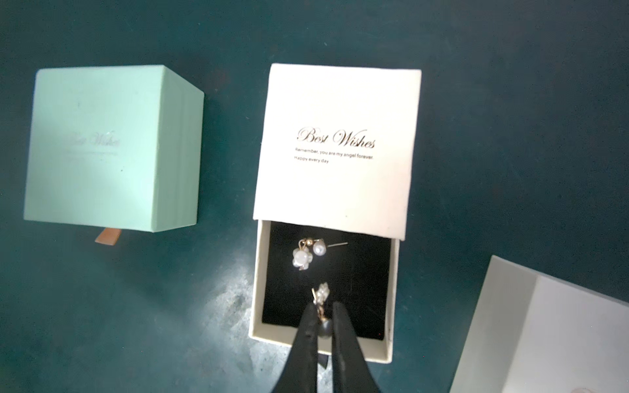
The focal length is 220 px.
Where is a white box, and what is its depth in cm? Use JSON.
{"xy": [341, 113], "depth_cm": 12.1}
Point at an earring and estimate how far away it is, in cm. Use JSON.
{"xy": [302, 257], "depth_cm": 13.0}
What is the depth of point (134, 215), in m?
0.13
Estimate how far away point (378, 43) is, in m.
0.16
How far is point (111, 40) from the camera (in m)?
0.19
